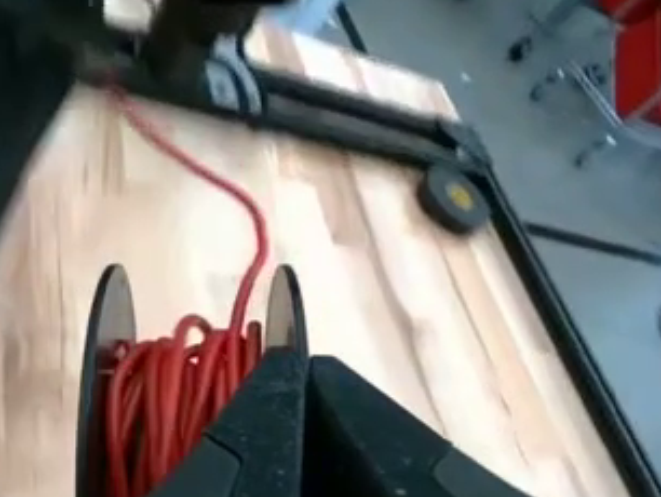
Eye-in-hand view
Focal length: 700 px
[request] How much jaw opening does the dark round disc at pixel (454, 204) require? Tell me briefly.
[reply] Looks like 7.1 centimetres.
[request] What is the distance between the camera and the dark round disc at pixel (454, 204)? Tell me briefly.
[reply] I'd estimate 67.6 centimetres.
